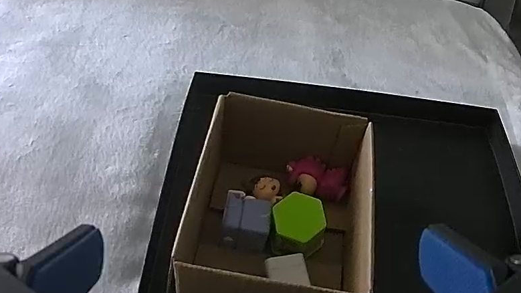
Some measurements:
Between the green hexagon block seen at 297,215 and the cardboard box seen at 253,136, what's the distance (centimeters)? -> 10.4 cm
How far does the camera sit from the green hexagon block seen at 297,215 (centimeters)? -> 42.9 cm
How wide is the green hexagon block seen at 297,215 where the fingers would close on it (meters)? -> 0.046 m
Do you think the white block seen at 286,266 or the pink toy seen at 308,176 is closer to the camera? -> The white block
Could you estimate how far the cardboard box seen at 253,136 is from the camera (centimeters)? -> 50.1 cm
